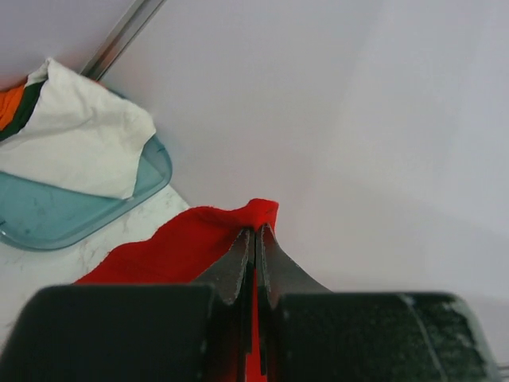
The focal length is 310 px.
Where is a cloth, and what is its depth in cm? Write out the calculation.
Position in the image: (83, 137)
Endpoints: (30, 116), (139, 156)
Apparent span = √((139 − 30)² + (156 − 116)²) = 116 px
Actual span ≈ 22.9 cm
Depth = focal length × actual span / apparent span = 310 × 22.9 / 116 = 61.2 cm
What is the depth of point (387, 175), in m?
0.620
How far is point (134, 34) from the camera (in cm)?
59.5
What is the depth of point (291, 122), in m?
0.615
